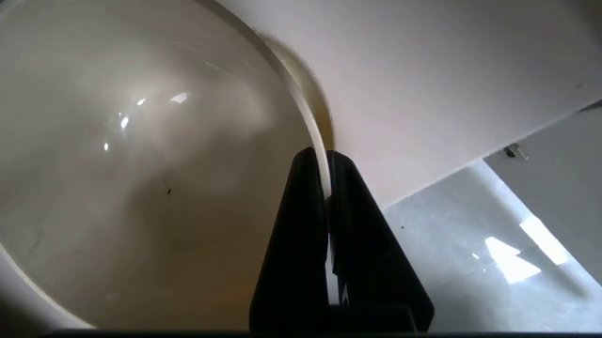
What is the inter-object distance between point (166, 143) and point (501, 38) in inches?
7.63

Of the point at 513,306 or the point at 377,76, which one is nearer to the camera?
the point at 377,76

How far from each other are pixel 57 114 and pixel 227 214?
106 mm

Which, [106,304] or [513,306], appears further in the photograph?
[513,306]

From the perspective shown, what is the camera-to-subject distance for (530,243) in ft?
1.64

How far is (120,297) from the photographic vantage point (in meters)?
0.16

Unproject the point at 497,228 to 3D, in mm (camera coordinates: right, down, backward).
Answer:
(328, 102, -508)

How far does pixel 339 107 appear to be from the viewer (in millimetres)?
184

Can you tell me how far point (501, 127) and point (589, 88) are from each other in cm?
4.1

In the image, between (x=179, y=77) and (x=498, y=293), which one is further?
(x=498, y=293)

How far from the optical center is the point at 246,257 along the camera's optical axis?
0.551 feet

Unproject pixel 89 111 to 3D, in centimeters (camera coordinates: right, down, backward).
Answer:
(-11.9, -3.2, -17.2)

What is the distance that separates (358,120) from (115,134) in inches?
5.67

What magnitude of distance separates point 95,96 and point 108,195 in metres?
0.06

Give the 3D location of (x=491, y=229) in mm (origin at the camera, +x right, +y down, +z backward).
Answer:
(321, 104, -511)

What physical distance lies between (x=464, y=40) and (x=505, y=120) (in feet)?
0.16

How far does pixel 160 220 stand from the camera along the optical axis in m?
0.18

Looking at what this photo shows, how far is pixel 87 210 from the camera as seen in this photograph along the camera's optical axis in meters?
0.17

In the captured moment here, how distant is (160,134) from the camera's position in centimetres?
18.2

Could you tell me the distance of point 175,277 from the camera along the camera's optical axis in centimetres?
17.4

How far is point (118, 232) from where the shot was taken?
17.8 centimetres
